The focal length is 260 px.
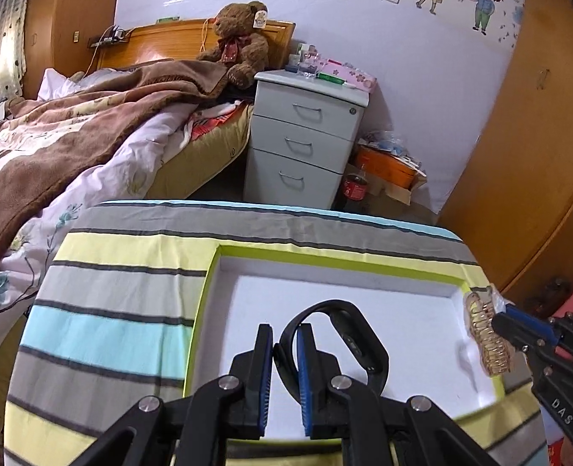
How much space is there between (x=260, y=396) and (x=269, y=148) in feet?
3.265

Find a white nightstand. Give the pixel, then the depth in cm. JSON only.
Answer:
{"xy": [308, 134], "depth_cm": 90.8}

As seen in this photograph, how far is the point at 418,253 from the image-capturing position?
1.064ft

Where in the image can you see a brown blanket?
(54, 142)

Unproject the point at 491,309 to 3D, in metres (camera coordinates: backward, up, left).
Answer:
(-0.154, -0.055, -0.165)

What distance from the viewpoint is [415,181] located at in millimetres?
1121

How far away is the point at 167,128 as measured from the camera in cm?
61.6

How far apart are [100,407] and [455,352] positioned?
332 millimetres

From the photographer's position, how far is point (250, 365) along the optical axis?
0.263 ft

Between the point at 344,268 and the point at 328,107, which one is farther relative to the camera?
the point at 328,107

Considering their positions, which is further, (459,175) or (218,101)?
(459,175)

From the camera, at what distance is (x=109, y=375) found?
0.141 meters

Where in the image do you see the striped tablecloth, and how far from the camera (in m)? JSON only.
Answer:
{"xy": [118, 295], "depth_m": 0.194}

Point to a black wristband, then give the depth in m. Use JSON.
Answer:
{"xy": [355, 337], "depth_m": 0.124}

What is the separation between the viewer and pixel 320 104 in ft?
2.708

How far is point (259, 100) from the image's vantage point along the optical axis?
34.24 inches

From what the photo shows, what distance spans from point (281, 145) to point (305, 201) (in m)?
0.260

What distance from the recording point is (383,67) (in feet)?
3.398

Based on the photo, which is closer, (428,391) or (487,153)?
(428,391)

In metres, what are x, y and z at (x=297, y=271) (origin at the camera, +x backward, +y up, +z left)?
(-0.240, -0.035, -0.011)

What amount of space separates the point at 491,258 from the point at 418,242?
646 mm
